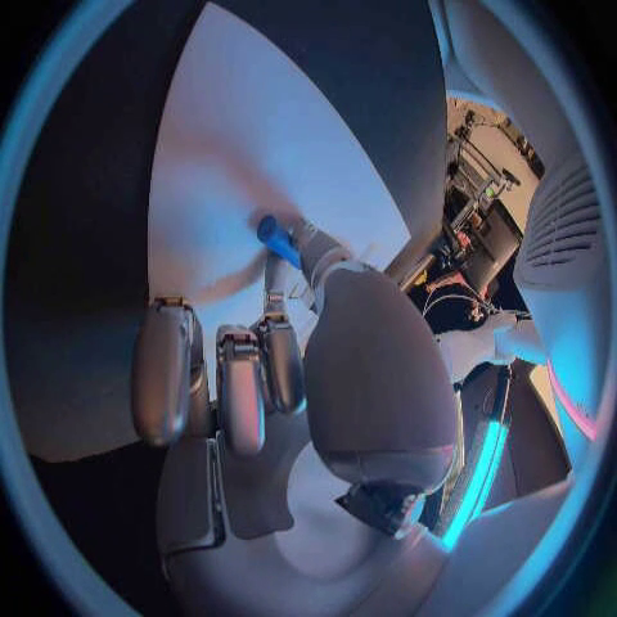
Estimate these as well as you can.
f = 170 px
I'd like the distance from the camera to point (x=211, y=291). Give it in centimetres. Leave out the unit.
11.3
What's the camera depth reading for the board at pixel (x=244, y=140), in centimetres? Leave out the unit.
6.1
Point (x=292, y=124): more than 10 centimeters from the lens or not? Write 1 for yes and 0 for no.
0
